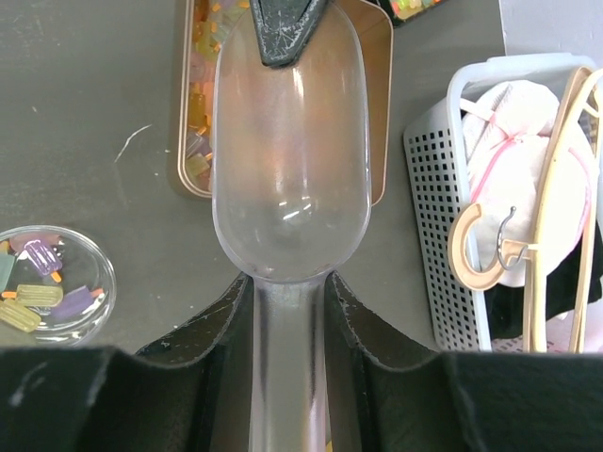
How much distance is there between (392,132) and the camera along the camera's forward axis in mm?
418

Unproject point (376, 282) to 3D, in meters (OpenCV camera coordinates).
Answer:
(0.084, 0.060, 0.415)

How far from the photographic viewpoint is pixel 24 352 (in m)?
0.035

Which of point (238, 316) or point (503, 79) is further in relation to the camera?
point (503, 79)

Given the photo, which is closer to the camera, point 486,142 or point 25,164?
point 25,164

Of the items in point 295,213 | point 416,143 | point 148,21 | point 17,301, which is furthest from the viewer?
point 416,143

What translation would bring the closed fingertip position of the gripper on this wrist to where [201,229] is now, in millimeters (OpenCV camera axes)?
(-84, -20, 172)

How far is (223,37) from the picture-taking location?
1.027ft

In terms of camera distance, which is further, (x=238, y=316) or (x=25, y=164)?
(x=25, y=164)

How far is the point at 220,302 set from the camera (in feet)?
0.352

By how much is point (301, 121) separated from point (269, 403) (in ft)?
0.324

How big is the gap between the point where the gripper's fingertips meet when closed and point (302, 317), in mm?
28

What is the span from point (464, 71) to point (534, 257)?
185 millimetres

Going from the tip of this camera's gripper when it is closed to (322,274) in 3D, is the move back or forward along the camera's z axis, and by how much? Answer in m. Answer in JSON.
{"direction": "back", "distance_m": 0.021}

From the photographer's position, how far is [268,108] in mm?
139

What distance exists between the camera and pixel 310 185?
13.5 centimetres

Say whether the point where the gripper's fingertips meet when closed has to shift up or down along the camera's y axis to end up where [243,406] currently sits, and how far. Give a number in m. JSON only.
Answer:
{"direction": "down", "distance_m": 0.025}

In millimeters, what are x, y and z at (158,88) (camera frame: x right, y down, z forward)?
(-117, -115, 300)

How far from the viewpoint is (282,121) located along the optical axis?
0.139 meters

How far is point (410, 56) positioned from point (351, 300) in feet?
1.318

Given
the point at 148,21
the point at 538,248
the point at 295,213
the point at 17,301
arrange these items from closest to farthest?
1. the point at 295,213
2. the point at 17,301
3. the point at 148,21
4. the point at 538,248

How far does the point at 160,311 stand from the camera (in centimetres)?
30.8

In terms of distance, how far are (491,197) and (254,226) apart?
0.997 feet

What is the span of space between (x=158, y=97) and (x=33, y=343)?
210mm

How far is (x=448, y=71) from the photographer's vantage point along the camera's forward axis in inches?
17.95

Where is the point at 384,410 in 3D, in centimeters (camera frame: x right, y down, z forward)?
(1.2, 2.5, 5.1)

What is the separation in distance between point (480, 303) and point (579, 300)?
157 mm
